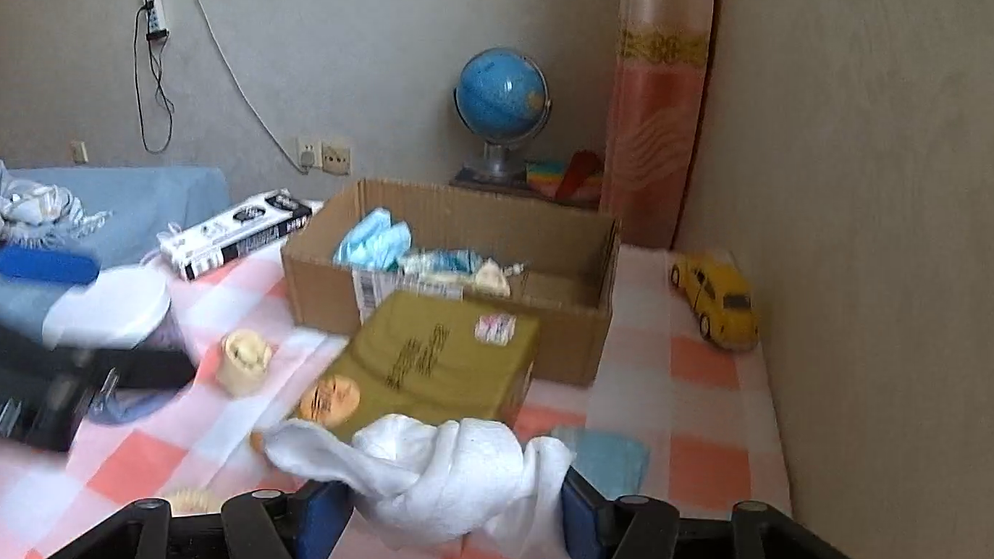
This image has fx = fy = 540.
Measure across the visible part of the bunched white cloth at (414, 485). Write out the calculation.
Physical size ≈ 3.0 cm
Edge pixels: (409, 545), (421, 424)
Size in the image = √((421 − 409)² + (545 − 424)²) = 122 px
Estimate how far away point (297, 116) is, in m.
1.381
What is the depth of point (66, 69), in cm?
141.3
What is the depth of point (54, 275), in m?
0.197
